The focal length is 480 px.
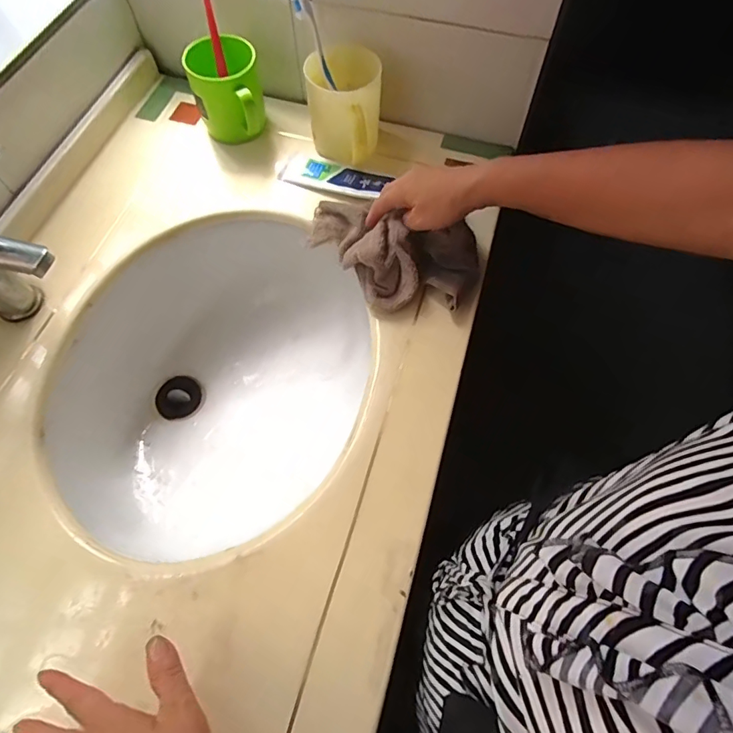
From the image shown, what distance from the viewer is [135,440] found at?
0.63 metres

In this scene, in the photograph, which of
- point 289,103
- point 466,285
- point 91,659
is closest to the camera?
point 91,659

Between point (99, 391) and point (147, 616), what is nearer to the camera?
point (147, 616)

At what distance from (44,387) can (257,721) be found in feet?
1.23

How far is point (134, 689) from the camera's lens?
359 mm

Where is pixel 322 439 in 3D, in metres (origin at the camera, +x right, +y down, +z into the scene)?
(-0.057, 0.093, 0.618)

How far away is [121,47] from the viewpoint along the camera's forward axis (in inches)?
25.87

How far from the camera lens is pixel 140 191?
2.260 ft

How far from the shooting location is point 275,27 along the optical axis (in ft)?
1.93

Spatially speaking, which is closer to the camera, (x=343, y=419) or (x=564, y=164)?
(x=564, y=164)

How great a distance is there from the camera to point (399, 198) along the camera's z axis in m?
0.47

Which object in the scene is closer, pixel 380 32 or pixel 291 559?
pixel 291 559

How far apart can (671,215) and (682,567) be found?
0.859 feet

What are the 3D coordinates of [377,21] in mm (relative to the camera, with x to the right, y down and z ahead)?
(13, -402, 559)

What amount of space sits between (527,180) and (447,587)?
1.110 ft

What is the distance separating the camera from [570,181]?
37.6 cm

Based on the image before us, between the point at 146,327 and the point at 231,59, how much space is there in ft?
1.15

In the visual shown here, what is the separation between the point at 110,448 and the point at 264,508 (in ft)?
0.70

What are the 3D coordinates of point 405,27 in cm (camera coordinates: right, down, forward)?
(4.5, -39.2, 55.5)

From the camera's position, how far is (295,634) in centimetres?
39.2

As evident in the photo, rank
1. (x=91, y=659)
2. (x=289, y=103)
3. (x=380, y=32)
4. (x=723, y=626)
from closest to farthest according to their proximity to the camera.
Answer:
(x=723, y=626) < (x=91, y=659) < (x=380, y=32) < (x=289, y=103)

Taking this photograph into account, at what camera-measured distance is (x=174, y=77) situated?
0.69 meters

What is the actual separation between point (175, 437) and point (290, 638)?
33.6 centimetres
